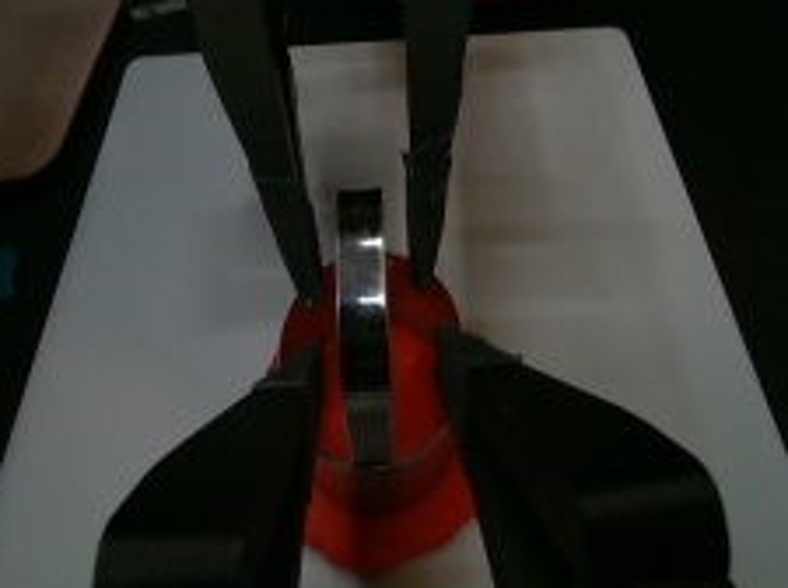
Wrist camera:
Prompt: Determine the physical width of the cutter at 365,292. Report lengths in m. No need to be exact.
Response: 0.01 m.

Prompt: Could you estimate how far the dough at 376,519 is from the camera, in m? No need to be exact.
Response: 0.16 m.

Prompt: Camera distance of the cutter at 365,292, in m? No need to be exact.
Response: 0.12 m.

